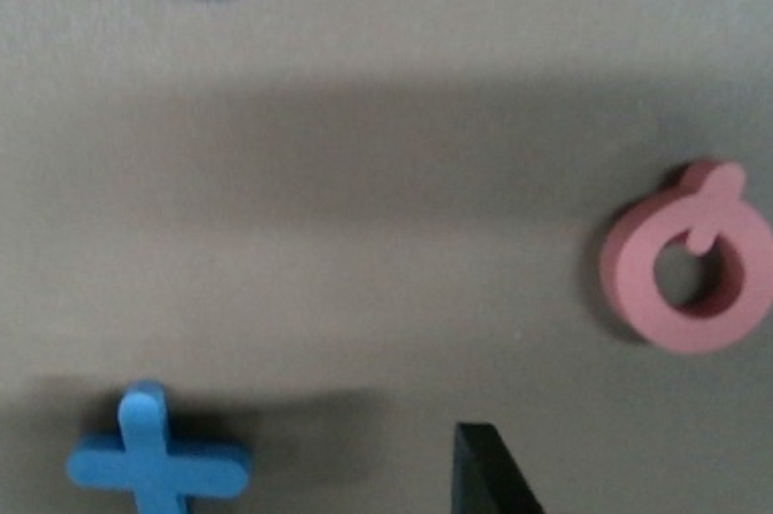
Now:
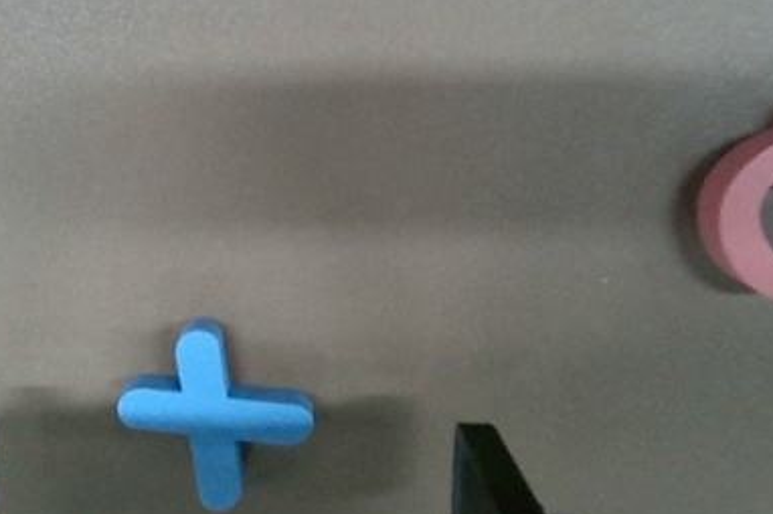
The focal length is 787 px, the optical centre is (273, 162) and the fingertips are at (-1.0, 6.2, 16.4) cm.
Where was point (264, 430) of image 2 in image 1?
[204, 483]
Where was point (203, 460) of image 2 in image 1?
out of view
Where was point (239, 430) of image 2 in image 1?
[181, 484]
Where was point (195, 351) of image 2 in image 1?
[136, 413]
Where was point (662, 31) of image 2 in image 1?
[560, 103]
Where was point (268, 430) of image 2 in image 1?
[208, 482]
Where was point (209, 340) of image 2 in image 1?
[149, 403]
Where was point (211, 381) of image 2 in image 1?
[152, 440]
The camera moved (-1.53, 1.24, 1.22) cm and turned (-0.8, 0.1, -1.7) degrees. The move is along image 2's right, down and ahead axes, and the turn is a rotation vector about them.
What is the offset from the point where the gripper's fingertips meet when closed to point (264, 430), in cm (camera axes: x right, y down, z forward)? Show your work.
In image 1: (204, 483)
Lens distortion: small
Without the rotation = (204, 483) rotated by (0.8, -0.1, 1.7) degrees = (194, 468)
Shift in x = 194 - 264 = -70 px
Pixels from centre = 194 - 273 = -79 px
Depth = (focal length * move right - pixels from centre * move ahead) / shift = (787 * (-1.53) - (-79) * 1.22) / (-70) = (-1204.11 - (-96.38)) / (-70) = -1107.73 / (-70) = 15.8 cm
Right of the camera = (x - centre x) * depth / focal length = (264 - 273) * 15.8 / 787 = -0.2 cm
Down from the camera = (y - centre y) * depth / focal length = (430 - 162) * 15.8 / 787 = 5.4 cm
Offset = (right, down, depth) - fingertips = (-0.2, 5.4, 15.8) - (-1.0, 6.2, 16.4) = (0.8, -0.8, -0.6) cm
Between the fingers? yes
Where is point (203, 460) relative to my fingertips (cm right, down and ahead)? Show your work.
In image 1: out of view, so can't triangulate
Depth by eye ~ 15.5 cm
Right of the camera = (x - centre x) * depth / focal length = (203 - 273) * 15.5 / 787 = -1.4 cm
Down from the camera = (y - centre y) * depth / focal length = (460 - 162) * 15.5 / 787 = 5.9 cm
Offset = (right, down, depth) - fingertips = (-1.4, 5.9, 15.5) - (-1.0, 6.2, 16.4) = (-0.4, -0.3, -0.9) cm
Between the fingers? yes
